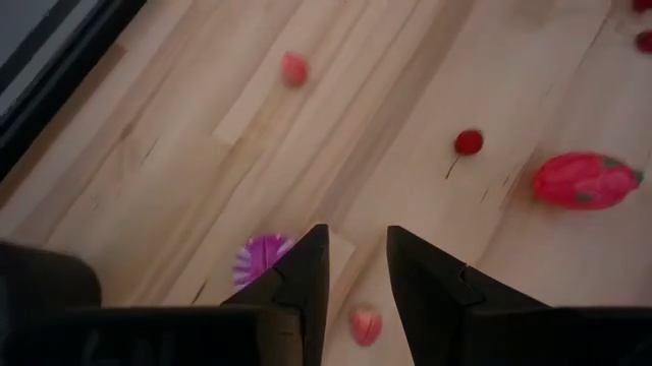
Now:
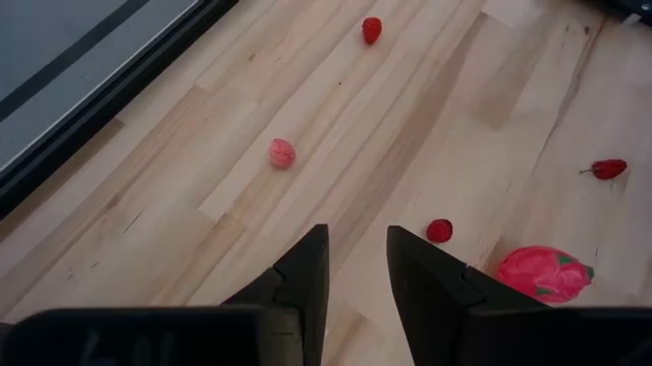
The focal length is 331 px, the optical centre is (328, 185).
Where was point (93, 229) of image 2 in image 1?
[110, 159]
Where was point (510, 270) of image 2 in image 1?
[548, 178]
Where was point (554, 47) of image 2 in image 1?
out of view
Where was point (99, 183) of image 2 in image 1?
[109, 113]
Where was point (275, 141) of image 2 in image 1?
[287, 56]
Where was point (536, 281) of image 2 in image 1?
[576, 186]
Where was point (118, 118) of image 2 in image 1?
[119, 44]
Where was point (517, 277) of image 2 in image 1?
[555, 184]
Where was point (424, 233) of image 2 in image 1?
[451, 146]
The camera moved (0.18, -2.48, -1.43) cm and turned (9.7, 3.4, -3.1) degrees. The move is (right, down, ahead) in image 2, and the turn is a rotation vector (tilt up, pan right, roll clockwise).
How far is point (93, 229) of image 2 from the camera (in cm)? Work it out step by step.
Match in image 1: (110, 159)
Lens distortion: small
With the camera's turn undone = (110, 159) rotated by (-9.7, -3.4, 3.1) degrees = (81, 202)
Parallax in y = 202 − 229 = -27 px
Pixels from centre = 202 − 185 = 17 px
Depth = (focal length × move down − pixels from centre × move ahead) ÷ parallax = (331 × (-2.48) − 17 × (-1.43)) ÷ (-27) = (-820.88 − (-24.31)) ÷ (-27) = -796.57 ÷ (-27) = 29.5 cm
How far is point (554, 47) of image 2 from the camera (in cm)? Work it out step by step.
Match in image 1: out of view, so can't triangulate
Depth ≈ 40.6 cm
